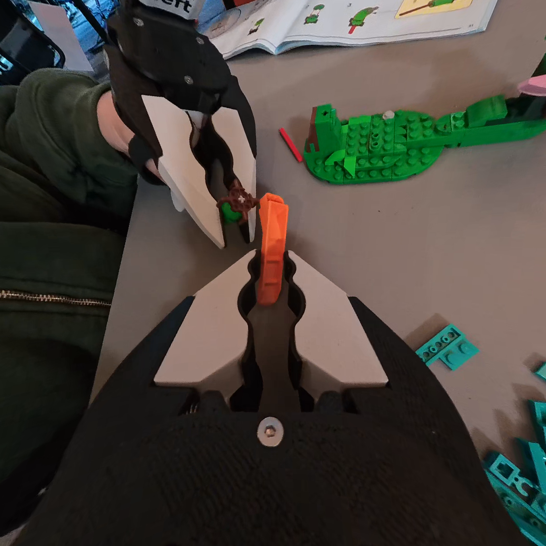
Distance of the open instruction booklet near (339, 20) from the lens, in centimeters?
Depth: 23.8 cm.

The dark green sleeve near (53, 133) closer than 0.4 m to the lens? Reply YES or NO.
YES

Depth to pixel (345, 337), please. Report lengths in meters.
Estimated at 0.077 m.

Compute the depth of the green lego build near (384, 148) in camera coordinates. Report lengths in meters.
I'd estimate 0.159 m.

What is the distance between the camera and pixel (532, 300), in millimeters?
Maybe 113 mm.

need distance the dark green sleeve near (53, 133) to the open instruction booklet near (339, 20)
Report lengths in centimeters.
~29.7 cm

